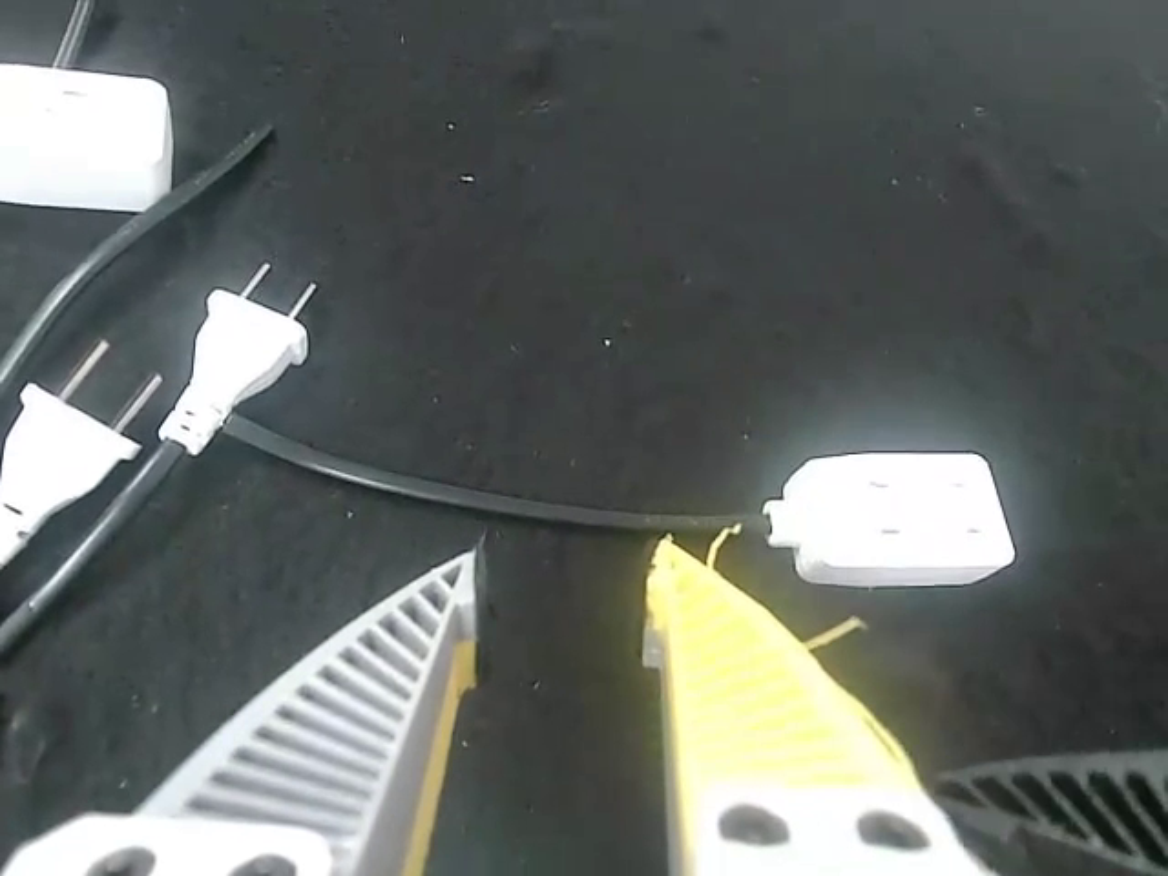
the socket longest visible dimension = 6 cm
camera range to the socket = 20 cm
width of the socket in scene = 3 cm
